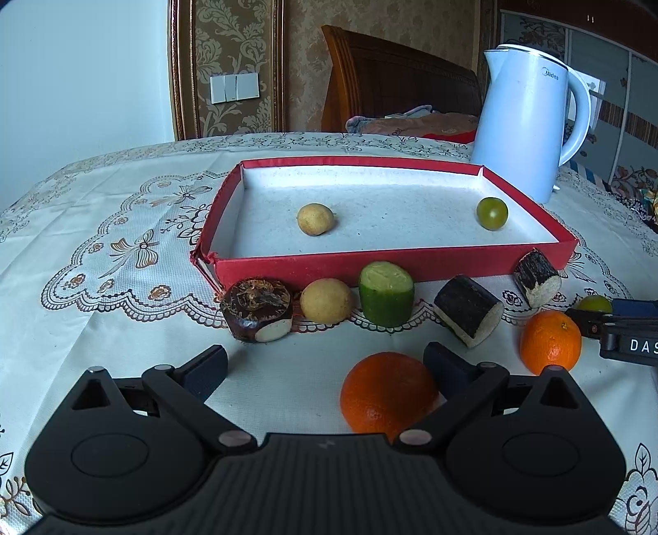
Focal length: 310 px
In terms of distance from the camera, does the surface at x=124, y=385 exceed the surface at x=565, y=266?
no
Work out which of the surface at x=479, y=91 and the surface at x=318, y=425 is closer to the camera.
surface at x=318, y=425
When you look at this picture and think about how far things are from the camera, which would you say is nearer, the surface at x=172, y=219 or the surface at x=220, y=368?
surface at x=220, y=368
Distance, the surface at x=565, y=266 to the surface at x=172, y=219? (Unit: m)
0.406
